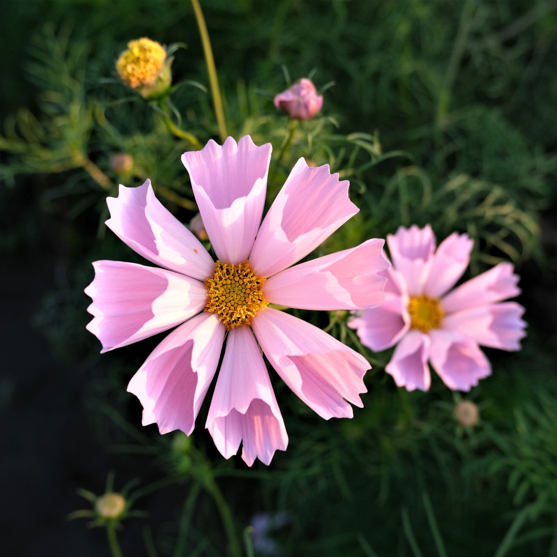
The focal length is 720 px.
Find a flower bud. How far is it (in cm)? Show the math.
Location: (145, 67)
Endpoints: (130, 41), (161, 94)
Apparent size = √((161 − 130)² + (94 − 41)²) = 61 px
True size ≈ 1.5 cm
Depth = focal length × true size ÷ apparent size = 720 × 1.5 ÷ 61 = 17.7 cm
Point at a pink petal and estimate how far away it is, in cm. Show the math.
Location: (246, 404)
Endpoints: (237, 328), (252, 463)
Apparent size = √((252 − 237)² + (463 − 328)²) = 136 px
True size ≈ 3.0 cm
Depth = focal length × true size ÷ apparent size = 720 × 3.0 ÷ 136 = 15.9 cm
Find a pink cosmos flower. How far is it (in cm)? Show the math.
Location: (237, 298)
Endpoints: (227, 456), (246, 137)
Apparent size = √((246 − 227)² + (456 − 137)²) = 320 px
True size ≈ 7.1 cm
Depth = focal length × true size ÷ apparent size = 720 × 7.1 ÷ 320 = 16.0 cm
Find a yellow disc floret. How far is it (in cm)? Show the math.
Location: (235, 294)
Endpoints: (229, 264), (240, 325)
Apparent size = √((240 − 229)² + (325 − 264)²) = 62 px
True size ≈ 1.4 cm
Depth = focal length × true size ÷ apparent size = 720 × 1.4 ÷ 62 = 16.3 cm
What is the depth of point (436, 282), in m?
0.212
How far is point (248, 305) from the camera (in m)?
0.165
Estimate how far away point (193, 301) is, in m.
0.164
